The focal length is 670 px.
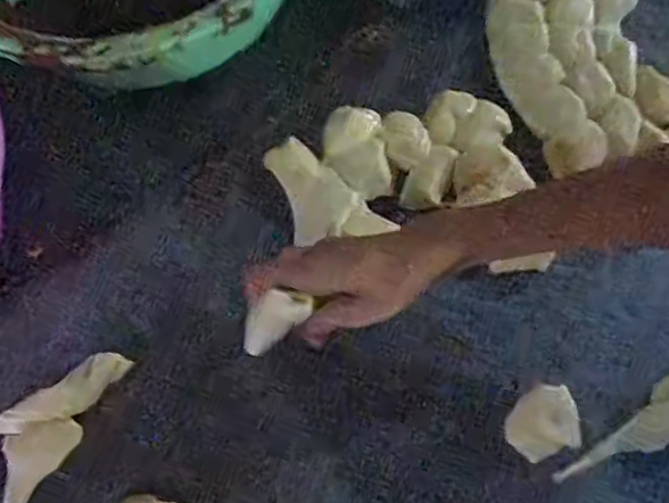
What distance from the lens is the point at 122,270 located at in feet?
1.862

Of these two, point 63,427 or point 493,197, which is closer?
point 63,427

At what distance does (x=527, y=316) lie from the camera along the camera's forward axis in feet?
1.743

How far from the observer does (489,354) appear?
524mm

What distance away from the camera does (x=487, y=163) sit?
1.890 feet

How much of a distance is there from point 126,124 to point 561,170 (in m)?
0.371

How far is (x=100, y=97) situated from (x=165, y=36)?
0.095 metres

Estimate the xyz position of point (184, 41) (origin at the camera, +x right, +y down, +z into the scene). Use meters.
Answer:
(-0.112, -0.157, 0.504)

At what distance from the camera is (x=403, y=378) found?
524mm

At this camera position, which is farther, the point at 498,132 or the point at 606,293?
the point at 498,132

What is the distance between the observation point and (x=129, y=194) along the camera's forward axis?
1.874 ft

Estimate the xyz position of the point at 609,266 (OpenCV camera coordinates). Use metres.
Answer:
(0.217, 0.012, 0.533)

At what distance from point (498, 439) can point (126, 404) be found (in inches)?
11.26

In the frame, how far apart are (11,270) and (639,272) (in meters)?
0.506

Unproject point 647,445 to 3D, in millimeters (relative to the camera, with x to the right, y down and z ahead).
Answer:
(227, 141, 489)

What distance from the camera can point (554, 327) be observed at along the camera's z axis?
52.7 cm

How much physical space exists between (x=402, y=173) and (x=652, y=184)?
0.655ft

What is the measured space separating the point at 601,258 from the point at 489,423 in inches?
6.22

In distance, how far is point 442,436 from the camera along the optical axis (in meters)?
0.510

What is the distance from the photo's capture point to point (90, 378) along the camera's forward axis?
1.725ft
